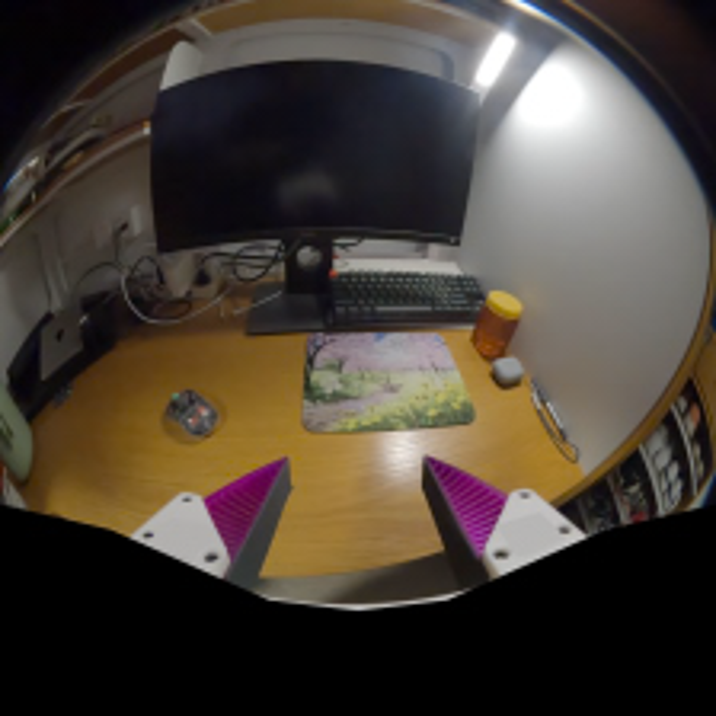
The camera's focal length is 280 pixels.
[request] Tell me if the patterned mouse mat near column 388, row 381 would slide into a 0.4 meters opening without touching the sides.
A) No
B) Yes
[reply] B
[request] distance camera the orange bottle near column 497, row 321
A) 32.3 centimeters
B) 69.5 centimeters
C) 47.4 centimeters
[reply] C
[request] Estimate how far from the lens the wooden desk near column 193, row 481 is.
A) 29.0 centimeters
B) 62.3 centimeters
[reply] A
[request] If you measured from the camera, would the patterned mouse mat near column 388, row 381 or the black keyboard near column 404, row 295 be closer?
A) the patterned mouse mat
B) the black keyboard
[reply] A
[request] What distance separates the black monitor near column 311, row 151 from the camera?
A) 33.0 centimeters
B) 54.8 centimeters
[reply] A
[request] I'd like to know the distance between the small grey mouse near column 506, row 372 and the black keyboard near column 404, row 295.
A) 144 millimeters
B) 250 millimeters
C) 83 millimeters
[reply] B
